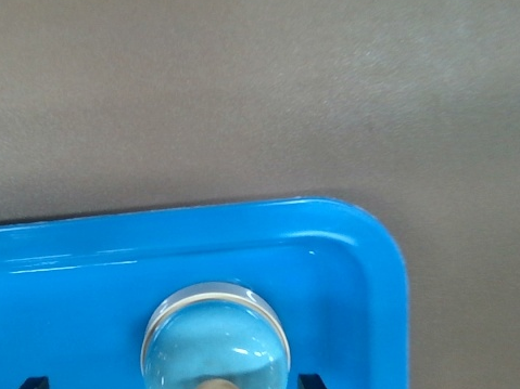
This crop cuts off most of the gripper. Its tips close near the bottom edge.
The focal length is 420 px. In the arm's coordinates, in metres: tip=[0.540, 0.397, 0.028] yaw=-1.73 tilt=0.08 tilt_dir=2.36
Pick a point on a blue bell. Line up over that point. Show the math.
Blue bell: pixel (216, 361)
Going straight down, the gripper lands at: (173, 382)
Offset right in the picture ≈ 0.017 m
Offset up in the picture ≈ 0.013 m
Picture right, in the arm's axes = (cos(yaw), sin(yaw)) = (cos(-1.73), sin(-1.73)) = (-0.159, -0.987)
Picture up, in the arm's axes = (-sin(yaw), cos(yaw)) = (0.987, -0.159)
Move = offset right * picture right + offset up * picture up = 0.017 * (-0.159, -0.987) + 0.013 * (0.987, -0.159) = (0.010, -0.019) m
Goal = tip + move = (0.540, 0.397) + (0.010, -0.019) = (0.550, 0.378) m
Length of the move = sqrt(0.010^2 + (-0.019)^2) = 0.021 m
Lined up before the move (within 0.02 m)? 0.021 >= 0.02, so no
